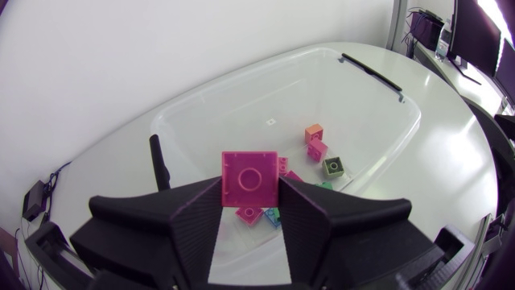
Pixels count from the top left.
In this shot, the vertical image direction of the magenta brick at pixel [249, 213] with respect to the pink brick at pixel [249, 167] is down.
With the green duplo brick at pixel [331, 164] as the reference, the magenta brick at pixel [249, 213] lies to the left in the picture.
To place the green duplo brick at pixel [331, 164] at the pink brick at pixel [249, 167], the robot would have to move it horizontally to the left in the image.
Pushing the green duplo brick at pixel [331, 164] to the pink brick at pixel [249, 167] moves it, in depth from the camera, closer
The way the magenta brick at pixel [249, 213] must go, vertically in the frame, to land at the green duplo brick at pixel [331, 164] is up.
In terms of distance from the viewer, the pink brick at pixel [249, 167] is, compared with the magenta brick at pixel [249, 213], closer.
